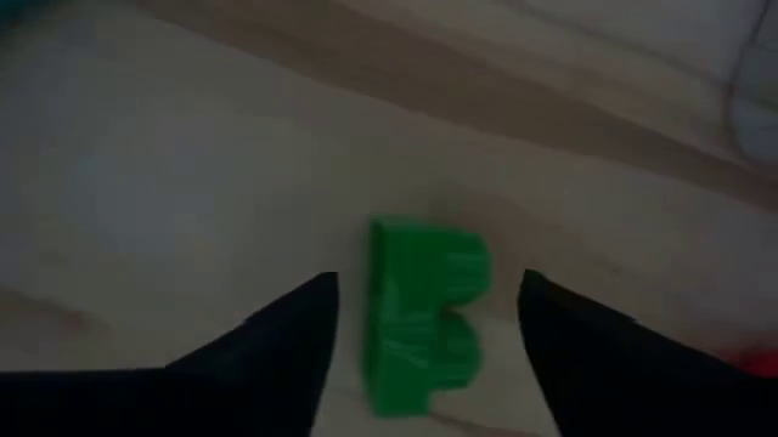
Measure how far the chunky green plastic brick seen at column 418, row 308 is from the gripper's fingertips. Report lengths in cm. Leave out the unit. Answer: 1.6
